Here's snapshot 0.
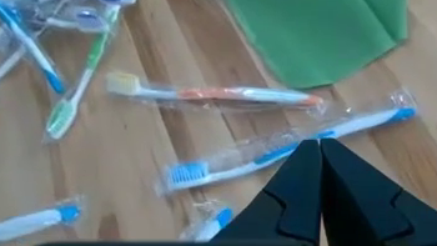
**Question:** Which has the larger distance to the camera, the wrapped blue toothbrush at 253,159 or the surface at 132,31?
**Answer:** Of the wrapped blue toothbrush at 253,159 and the surface at 132,31, the one farther from the camera is the surface at 132,31.

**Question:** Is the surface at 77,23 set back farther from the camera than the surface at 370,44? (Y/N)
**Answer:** Y

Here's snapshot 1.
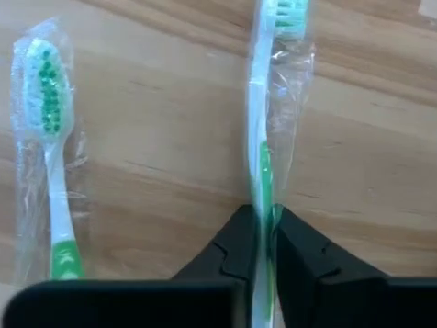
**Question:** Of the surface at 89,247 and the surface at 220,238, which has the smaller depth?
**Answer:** Checking the surface at 89,247 against the surface at 220,238, the one with less depth is the surface at 220,238.

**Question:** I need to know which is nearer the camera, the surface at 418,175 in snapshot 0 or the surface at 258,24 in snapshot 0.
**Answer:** Out of the surface at 418,175 in snapshot 0 and the surface at 258,24 in snapshot 0, closest to the camera is the surface at 418,175 in snapshot 0.

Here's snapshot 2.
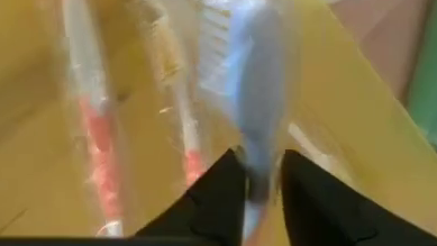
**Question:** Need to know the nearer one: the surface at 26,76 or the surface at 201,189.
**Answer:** In this photo, of the surface at 26,76 and the surface at 201,189, the one closer to the camera is the surface at 201,189.

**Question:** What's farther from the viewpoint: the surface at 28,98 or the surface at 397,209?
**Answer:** Ranking the surface at 28,98 and the surface at 397,209 by depth, the farther comes out as the surface at 397,209.

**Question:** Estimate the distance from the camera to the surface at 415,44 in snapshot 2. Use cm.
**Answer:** The photo places the surface at 415,44 in snapshot 2 at a depth of 24.1 centimetres.

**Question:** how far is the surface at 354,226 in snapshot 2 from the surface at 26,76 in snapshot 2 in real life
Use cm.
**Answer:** The vector from the surface at 26,76 in snapshot 2 to the surface at 354,226 in snapshot 2 has a length of 15.7 centimetres.

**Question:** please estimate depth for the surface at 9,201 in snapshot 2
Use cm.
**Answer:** The distance between the lens and the surface at 9,201 in snapshot 2 is 16.5 centimetres.

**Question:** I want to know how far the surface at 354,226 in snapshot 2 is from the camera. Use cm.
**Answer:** The distance between the lens and the surface at 354,226 in snapshot 2 is 6.2 centimetres.

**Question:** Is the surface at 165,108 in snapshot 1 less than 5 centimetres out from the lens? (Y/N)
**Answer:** N

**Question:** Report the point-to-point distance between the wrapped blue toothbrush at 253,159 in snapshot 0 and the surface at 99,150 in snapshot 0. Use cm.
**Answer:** The real-world distance between the wrapped blue toothbrush at 253,159 in snapshot 0 and the surface at 99,150 in snapshot 0 is approximately 12.8 centimetres.

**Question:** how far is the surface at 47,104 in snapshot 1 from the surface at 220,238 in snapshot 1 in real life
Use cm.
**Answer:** As the crow flies, the surface at 220,238 in snapshot 1 to the surface at 47,104 in snapshot 1 is 7.3 centimetres.

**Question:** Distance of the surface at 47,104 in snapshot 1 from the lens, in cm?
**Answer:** Seen from the camera, the surface at 47,104 in snapshot 1 lies at a depth of 10.1 centimetres.

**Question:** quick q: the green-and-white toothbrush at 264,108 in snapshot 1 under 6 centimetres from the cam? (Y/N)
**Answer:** N

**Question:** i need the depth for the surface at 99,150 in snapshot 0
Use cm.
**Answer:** The depth at the surface at 99,150 in snapshot 0 is 34.7 centimetres.

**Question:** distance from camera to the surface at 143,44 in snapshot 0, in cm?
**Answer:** The range from the camera to the surface at 143,44 in snapshot 0 is 38.1 centimetres.

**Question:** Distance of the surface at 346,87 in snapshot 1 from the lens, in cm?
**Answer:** Relative to the camera, the surface at 346,87 in snapshot 1 sits at a depth of 10.8 centimetres.

